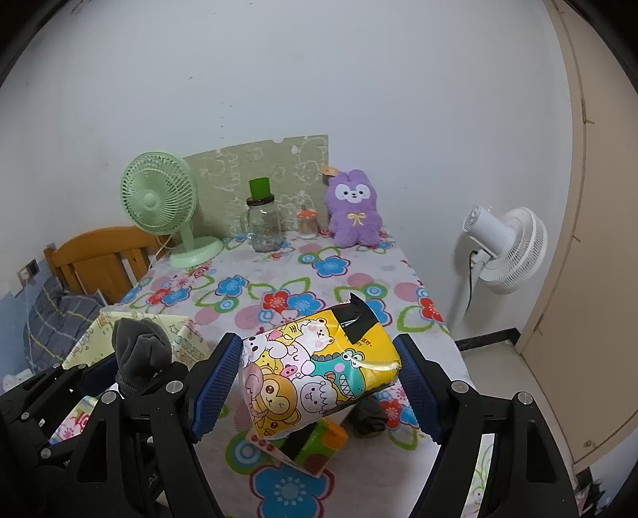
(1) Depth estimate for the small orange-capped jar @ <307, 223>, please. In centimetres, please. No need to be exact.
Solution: I'd estimate 66 cm.
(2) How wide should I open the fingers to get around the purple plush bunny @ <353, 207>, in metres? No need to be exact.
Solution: I'd estimate 0.13 m.
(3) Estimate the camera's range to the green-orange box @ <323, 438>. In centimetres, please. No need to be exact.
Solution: Looks like 19 cm.
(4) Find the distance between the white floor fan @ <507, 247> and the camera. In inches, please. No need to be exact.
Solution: It's 22 in away.
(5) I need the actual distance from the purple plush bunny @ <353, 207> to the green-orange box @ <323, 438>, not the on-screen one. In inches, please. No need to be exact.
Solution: Straight line: 21 in.
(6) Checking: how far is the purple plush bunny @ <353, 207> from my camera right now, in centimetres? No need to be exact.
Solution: Roughly 60 cm from the viewpoint.
